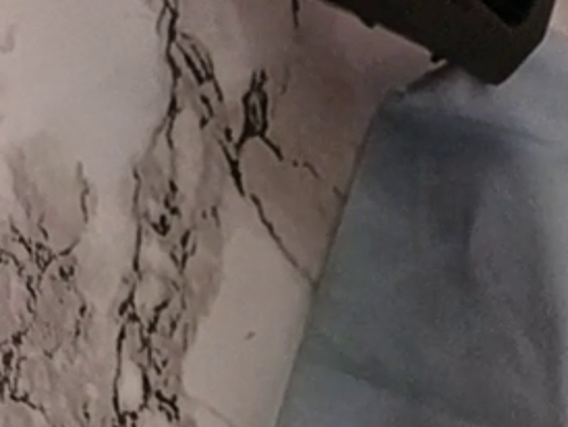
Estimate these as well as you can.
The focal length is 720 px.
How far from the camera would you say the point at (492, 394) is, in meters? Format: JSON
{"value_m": 0.11}
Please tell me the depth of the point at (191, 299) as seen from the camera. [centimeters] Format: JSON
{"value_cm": 11}
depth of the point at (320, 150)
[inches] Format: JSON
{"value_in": 5}
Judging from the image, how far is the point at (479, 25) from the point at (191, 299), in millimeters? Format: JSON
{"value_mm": 61}
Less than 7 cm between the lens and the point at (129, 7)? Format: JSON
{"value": false}
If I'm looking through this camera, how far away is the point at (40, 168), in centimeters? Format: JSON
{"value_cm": 12}
